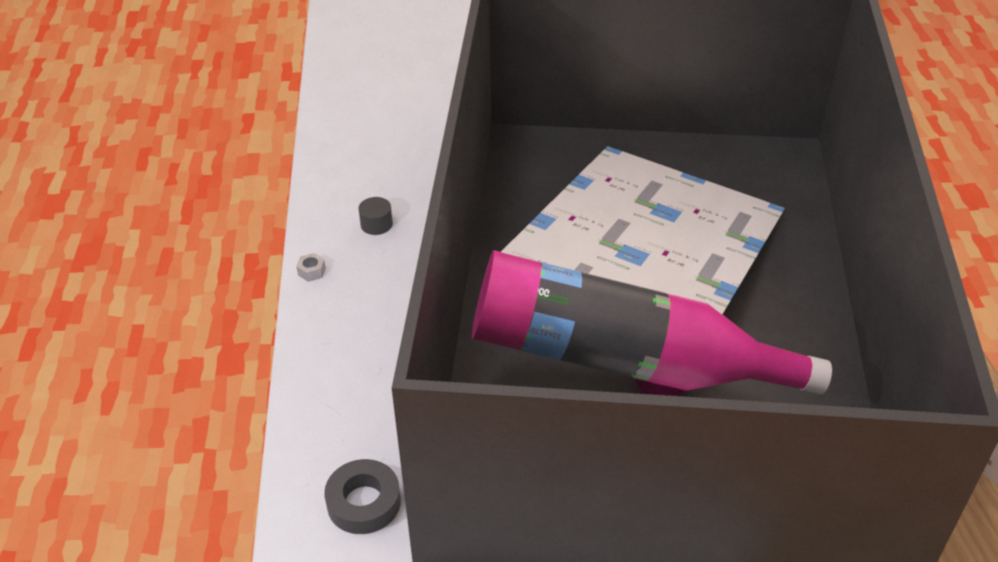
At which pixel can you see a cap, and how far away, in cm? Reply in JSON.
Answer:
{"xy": [375, 215], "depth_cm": 116.0}

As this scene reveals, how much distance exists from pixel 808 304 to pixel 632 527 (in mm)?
371

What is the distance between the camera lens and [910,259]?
90.3 centimetres

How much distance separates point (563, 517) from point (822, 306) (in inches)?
16.04

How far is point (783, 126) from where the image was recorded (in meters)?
1.273

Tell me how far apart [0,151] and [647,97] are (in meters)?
1.847

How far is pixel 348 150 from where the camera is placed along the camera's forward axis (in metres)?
1.281

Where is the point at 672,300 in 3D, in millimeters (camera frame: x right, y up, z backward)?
(143, -16, -910)

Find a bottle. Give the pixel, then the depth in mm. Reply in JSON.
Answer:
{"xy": [628, 329], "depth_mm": 888}

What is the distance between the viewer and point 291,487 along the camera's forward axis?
3.103 feet

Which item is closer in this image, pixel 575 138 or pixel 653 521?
pixel 653 521

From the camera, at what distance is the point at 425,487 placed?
2.670 feet

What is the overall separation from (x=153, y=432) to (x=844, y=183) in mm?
1326

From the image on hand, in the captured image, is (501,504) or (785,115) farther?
(785,115)

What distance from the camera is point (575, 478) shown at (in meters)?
0.789

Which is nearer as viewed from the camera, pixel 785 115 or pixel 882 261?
pixel 882 261

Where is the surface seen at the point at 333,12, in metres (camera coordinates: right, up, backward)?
(-0.226, 0.365, -1.497)

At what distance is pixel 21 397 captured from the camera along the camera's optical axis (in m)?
2.021

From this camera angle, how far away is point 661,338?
0.890 metres
